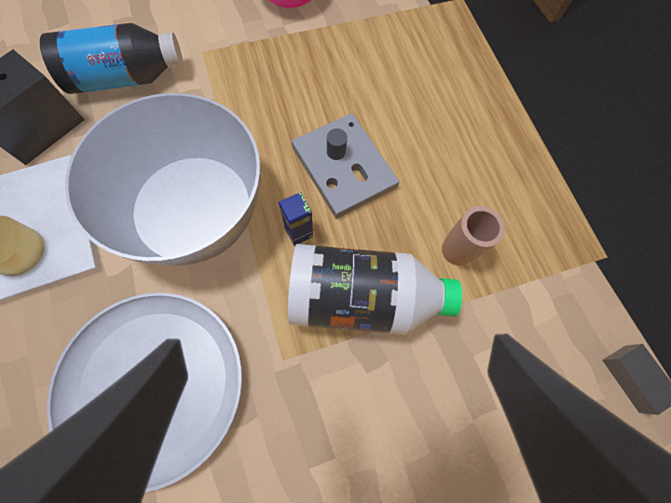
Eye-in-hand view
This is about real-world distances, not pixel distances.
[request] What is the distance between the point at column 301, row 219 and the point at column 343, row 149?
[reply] 92 millimeters.
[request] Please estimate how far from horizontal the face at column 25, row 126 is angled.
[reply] 90°.
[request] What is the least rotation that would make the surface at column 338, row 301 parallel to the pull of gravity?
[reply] 59°.
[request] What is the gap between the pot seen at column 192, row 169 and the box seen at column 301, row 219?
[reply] 17 millimeters.
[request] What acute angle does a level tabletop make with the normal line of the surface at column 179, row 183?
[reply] 90°.
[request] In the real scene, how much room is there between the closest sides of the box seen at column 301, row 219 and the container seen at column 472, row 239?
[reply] 117 millimeters.
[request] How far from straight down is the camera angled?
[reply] 19°.
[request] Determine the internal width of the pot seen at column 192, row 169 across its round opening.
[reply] 139 millimeters.
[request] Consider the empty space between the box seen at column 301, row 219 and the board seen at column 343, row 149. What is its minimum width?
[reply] 27 millimeters.
